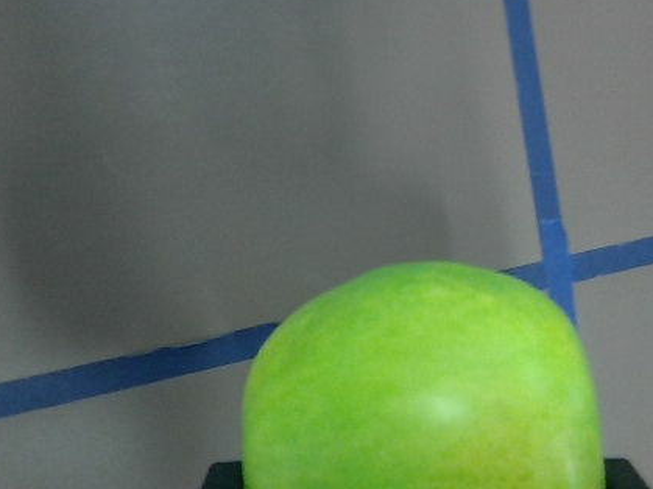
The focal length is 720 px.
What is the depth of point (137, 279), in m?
0.218
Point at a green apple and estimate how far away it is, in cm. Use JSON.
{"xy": [424, 452], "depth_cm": 12.3}
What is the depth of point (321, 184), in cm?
23.3
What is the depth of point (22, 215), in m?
0.210
